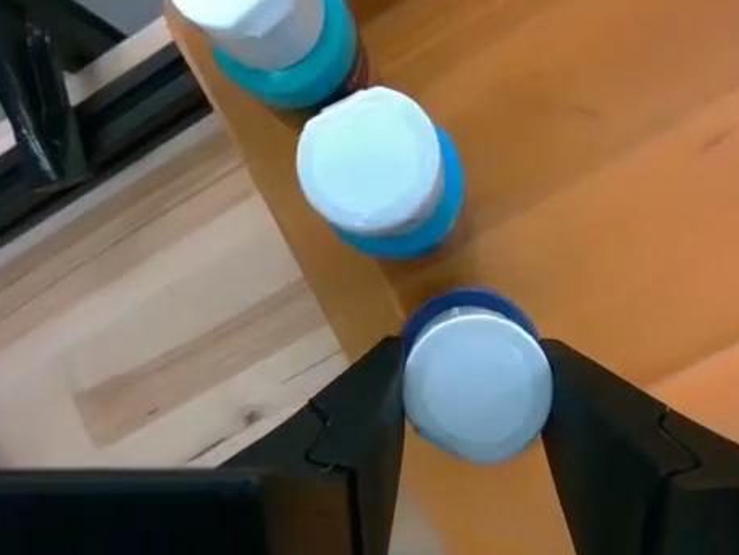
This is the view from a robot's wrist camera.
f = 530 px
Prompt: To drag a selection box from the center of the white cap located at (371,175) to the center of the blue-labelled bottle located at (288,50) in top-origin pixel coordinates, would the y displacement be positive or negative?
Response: negative

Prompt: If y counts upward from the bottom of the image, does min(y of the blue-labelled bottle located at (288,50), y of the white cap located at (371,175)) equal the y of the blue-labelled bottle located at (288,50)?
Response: no

